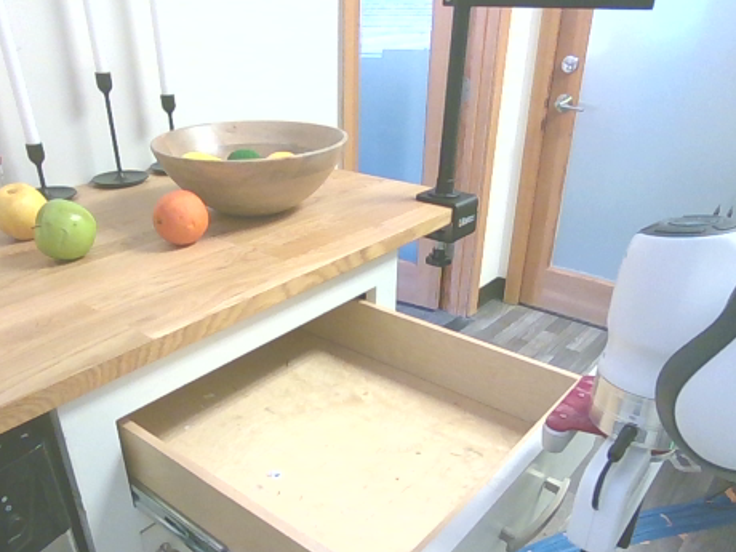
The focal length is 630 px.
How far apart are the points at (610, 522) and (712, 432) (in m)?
0.136
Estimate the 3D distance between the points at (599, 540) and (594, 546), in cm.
0.8
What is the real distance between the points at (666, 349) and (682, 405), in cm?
9.0
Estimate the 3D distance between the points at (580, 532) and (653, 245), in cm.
22.6
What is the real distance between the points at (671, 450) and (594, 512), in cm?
8.2
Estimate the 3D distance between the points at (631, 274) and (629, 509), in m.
0.188
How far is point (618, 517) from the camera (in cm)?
47.5
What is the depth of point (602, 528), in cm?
48.2
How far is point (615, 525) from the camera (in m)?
0.477
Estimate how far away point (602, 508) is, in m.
0.479
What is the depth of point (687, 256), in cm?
43.6
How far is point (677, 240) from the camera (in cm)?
43.9
